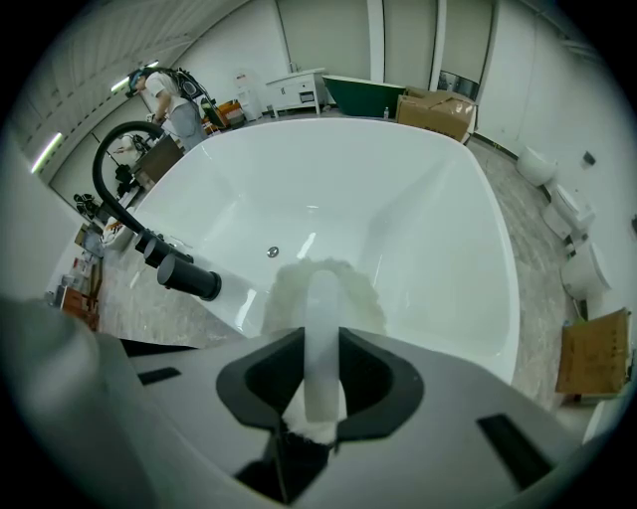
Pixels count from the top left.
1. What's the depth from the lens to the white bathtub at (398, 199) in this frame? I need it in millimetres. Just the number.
621
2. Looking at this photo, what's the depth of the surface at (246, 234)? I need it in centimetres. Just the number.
86.8
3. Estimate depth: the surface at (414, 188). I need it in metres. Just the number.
0.545
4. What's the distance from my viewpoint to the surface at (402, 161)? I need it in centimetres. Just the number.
49.5
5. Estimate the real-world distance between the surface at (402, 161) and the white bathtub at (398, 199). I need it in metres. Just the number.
0.172
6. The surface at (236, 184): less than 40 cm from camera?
no
